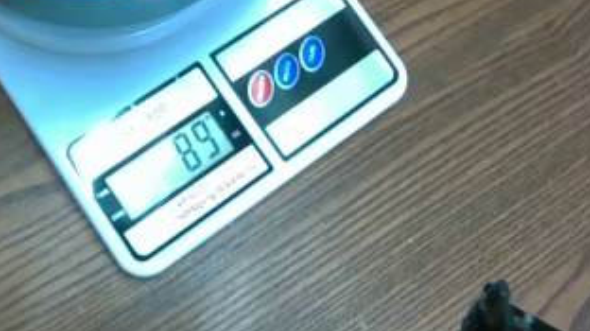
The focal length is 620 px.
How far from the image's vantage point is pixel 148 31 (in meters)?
0.237

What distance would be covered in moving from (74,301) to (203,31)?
4.91 inches

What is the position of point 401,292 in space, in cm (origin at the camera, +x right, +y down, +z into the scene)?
(4.3, 5.3, 27.9)

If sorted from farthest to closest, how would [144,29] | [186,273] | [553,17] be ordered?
[553,17] > [186,273] > [144,29]

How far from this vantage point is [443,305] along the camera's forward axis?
11.10 inches

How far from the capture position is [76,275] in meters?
0.246

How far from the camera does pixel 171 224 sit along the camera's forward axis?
9.62 inches

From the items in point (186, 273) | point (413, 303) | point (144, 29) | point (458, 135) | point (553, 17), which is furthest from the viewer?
point (553, 17)

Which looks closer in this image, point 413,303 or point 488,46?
point 413,303

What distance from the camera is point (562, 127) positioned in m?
0.315

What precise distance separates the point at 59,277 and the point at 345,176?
0.131 m

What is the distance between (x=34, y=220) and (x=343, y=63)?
149mm

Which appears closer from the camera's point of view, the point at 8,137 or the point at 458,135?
the point at 8,137

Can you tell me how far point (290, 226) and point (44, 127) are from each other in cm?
11.2

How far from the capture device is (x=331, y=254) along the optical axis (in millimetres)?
275

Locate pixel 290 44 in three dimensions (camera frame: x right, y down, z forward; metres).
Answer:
(-0.003, -0.053, 0.269)

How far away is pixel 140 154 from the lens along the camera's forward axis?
0.244 meters

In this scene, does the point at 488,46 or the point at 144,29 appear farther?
the point at 488,46

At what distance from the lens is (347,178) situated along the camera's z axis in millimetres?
284

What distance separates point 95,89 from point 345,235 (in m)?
0.124

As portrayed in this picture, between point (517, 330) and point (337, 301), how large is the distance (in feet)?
0.594

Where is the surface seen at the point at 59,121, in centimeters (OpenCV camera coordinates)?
(-9.5, -1.7, 23.6)

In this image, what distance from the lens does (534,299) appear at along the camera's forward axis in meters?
0.292
